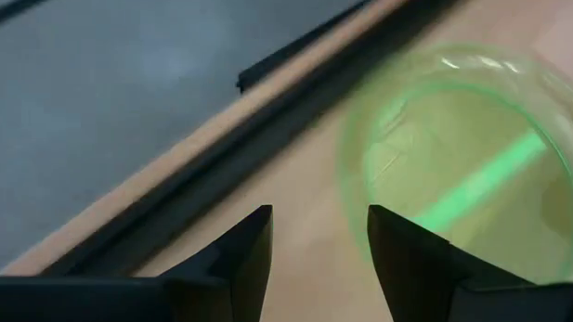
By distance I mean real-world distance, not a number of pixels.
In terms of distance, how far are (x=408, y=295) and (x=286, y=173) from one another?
0.293 ft

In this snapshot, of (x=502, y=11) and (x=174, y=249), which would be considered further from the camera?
(x=502, y=11)

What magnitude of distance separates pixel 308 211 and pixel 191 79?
29.78 inches

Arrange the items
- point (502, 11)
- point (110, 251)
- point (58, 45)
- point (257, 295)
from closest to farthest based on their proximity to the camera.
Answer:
point (257, 295) → point (110, 251) → point (502, 11) → point (58, 45)

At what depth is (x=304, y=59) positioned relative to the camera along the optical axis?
0.170 metres

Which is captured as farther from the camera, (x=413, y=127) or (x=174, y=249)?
(x=413, y=127)

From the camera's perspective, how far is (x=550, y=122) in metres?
0.177

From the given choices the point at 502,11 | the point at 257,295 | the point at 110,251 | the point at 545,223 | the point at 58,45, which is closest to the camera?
the point at 257,295

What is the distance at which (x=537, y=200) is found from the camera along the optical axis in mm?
160

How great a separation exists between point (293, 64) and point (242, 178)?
71mm

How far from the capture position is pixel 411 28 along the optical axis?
0.618ft

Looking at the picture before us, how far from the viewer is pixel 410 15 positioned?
0.187 meters

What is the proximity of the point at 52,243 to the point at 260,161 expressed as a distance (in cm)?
9.8

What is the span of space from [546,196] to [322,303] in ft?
0.450

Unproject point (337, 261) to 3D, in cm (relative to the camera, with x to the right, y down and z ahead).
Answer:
(2.4, 4.8, 14.2)

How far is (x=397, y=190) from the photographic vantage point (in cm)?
15.6

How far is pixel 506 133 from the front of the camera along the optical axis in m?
0.172

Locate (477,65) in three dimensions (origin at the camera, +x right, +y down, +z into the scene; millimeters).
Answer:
(121, -60, 186)

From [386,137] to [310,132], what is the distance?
42 mm

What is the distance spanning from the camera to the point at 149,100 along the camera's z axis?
0.781 m

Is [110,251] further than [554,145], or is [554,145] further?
[554,145]

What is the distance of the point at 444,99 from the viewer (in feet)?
0.579

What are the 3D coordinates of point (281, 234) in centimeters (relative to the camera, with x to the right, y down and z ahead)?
(-0.2, 3.5, 14.5)
